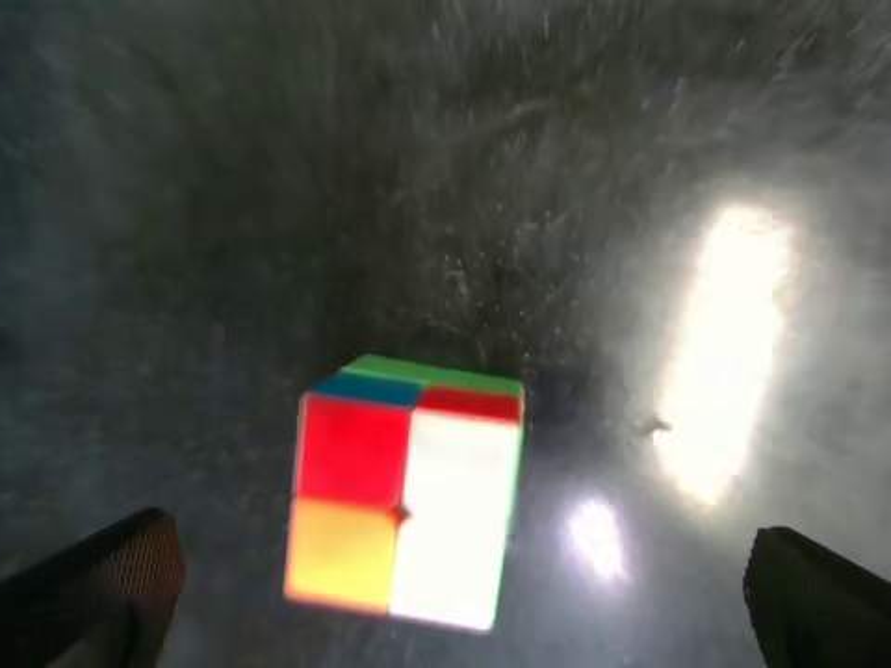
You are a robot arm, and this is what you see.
How far is the multicoloured cube seen at x=407, y=492 from the end of the gripper fingers?
4.0 cm
